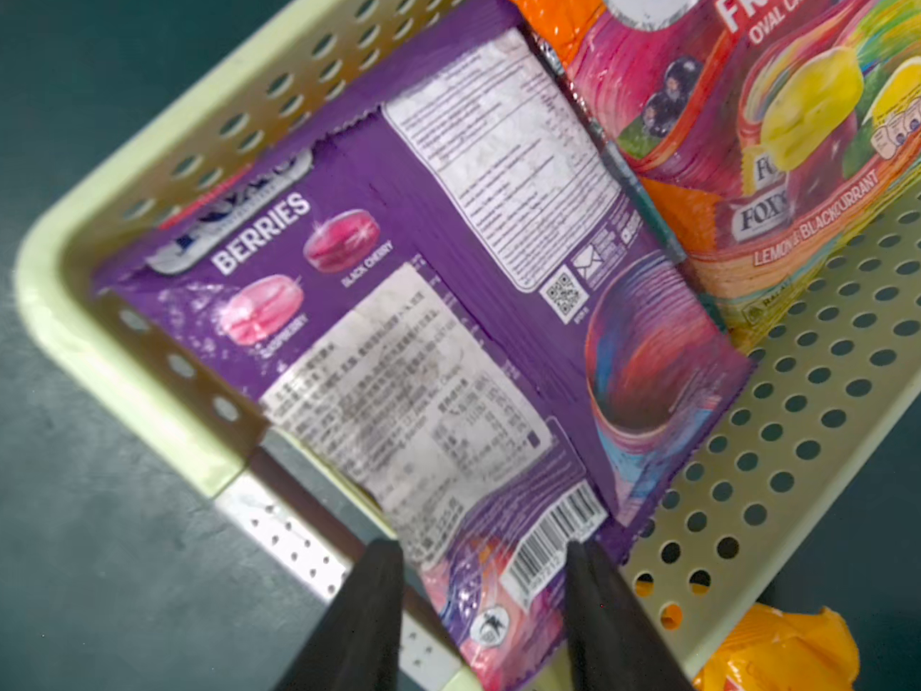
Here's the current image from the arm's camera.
If someone named the wrong side of the purple packet at <443, 293> for the orange packet at <738, 62> from the camera's view, which side would the error say: left or right?
Answer: left
The orange packet at <738, 62> should sit in the middle of the final image. Adding canvas is not allowed, only trimming: which side, left or right?
Answer: left
